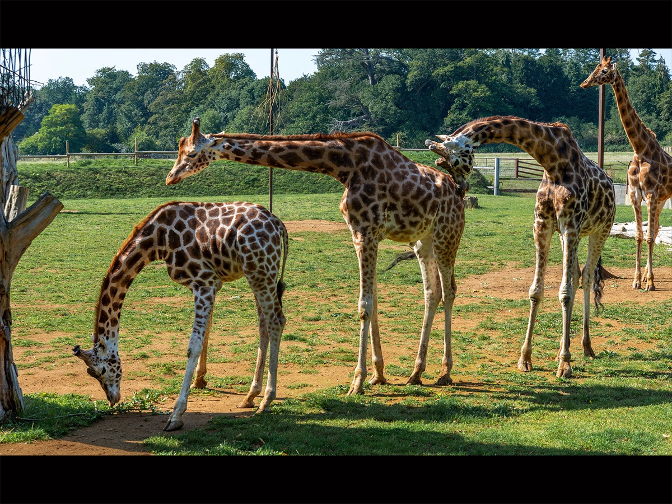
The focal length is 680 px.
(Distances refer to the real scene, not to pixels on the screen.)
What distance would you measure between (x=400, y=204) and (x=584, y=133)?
185 ft

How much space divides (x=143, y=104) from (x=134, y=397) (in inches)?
2754

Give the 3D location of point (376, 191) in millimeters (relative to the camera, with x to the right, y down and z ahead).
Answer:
(499, -740, 8344)

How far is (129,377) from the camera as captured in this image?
915 cm

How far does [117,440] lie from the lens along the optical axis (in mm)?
6715

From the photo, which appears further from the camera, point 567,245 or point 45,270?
point 45,270

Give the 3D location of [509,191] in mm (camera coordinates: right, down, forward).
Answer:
(9877, -3462, 38688)

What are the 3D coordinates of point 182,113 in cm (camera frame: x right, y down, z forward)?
(-1412, -1273, 6259)

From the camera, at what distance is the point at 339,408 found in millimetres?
7754

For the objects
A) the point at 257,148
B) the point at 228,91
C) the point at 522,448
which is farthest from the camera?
the point at 228,91

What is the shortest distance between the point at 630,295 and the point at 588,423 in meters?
7.86

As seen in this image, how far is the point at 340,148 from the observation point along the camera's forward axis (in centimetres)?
836

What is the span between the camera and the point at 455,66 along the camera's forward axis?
2349 inches

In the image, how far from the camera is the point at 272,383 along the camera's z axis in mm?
7684

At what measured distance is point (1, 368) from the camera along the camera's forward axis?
7047 millimetres

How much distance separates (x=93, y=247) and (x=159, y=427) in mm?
14160

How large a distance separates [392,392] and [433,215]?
2.31 metres

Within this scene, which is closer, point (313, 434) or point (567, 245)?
point (313, 434)

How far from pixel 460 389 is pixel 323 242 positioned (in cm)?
1274

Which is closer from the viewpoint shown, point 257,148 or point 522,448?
point 522,448

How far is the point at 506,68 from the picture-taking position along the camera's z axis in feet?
216

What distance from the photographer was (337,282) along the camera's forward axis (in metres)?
15.7

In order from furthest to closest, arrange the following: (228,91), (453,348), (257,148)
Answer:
(228,91)
(453,348)
(257,148)
